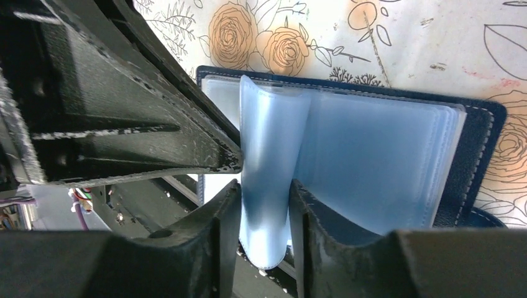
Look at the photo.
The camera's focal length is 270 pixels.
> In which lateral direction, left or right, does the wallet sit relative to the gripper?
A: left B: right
B: right
